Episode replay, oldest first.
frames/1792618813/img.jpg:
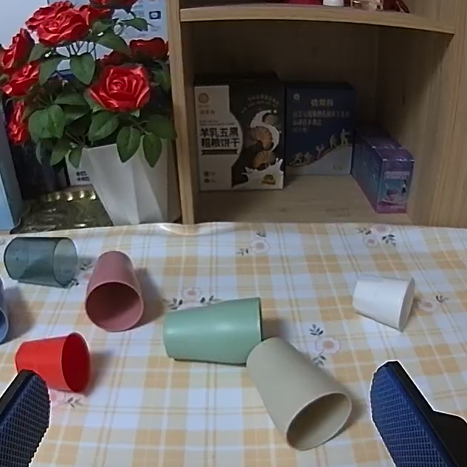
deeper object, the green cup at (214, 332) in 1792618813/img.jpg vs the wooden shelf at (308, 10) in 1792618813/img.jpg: The wooden shelf
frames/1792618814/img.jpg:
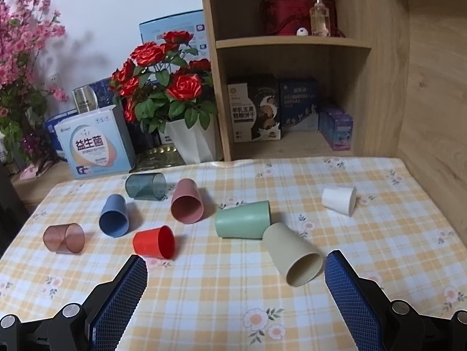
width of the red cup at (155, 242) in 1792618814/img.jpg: 2.2 inches
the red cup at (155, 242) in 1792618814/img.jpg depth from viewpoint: 17.3 inches
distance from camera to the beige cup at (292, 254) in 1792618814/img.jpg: 14.6 inches
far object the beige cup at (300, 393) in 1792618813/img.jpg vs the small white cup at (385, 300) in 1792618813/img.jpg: The small white cup
